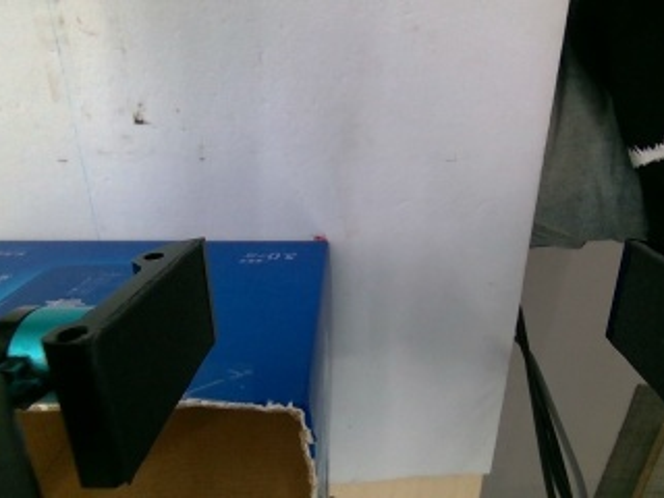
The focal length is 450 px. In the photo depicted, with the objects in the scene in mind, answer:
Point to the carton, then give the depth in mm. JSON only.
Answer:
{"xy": [264, 312], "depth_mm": 222}

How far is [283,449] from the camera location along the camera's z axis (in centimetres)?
16.9

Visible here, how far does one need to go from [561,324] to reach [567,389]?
0.663 feet

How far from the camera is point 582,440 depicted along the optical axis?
3.870 feet

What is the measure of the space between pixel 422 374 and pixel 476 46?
240 mm

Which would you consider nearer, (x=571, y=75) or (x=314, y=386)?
(x=314, y=386)

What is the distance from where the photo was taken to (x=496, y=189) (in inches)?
11.66

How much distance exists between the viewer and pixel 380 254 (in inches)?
12.44

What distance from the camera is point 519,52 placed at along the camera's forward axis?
0.26 metres

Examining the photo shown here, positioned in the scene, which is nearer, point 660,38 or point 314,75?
point 314,75

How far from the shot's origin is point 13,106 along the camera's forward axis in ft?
0.95

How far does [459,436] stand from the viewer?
0.38m

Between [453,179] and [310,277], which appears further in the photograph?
[453,179]

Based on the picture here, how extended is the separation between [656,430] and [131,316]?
1.51 m

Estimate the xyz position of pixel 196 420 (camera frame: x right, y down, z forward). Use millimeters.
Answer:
(-49, 62, 166)

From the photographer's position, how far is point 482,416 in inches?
14.52

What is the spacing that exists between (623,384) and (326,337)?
1167 millimetres

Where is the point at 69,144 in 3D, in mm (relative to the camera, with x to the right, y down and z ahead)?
(-165, -66, 296)
